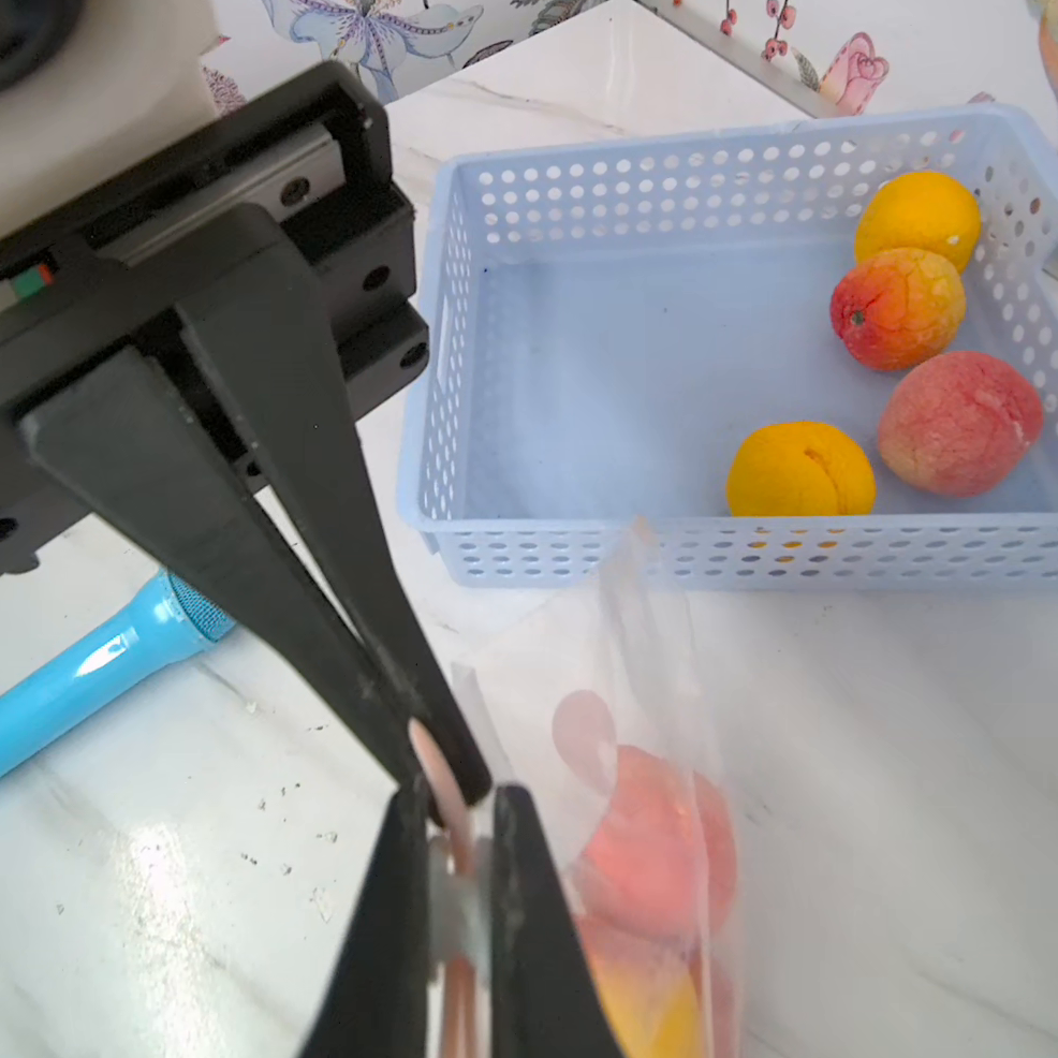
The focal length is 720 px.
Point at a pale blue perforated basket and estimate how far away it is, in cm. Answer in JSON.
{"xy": [1008, 547], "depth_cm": 30.6}
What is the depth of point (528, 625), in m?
0.375
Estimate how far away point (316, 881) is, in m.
0.327
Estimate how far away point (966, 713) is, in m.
0.320
